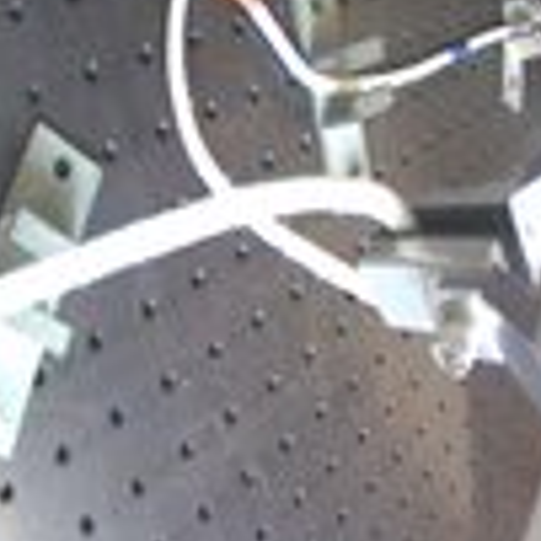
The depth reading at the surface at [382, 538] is 0.32 meters.
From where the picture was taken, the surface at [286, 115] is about 0.27 meters away.
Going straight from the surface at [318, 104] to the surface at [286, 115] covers 0.02 meters.
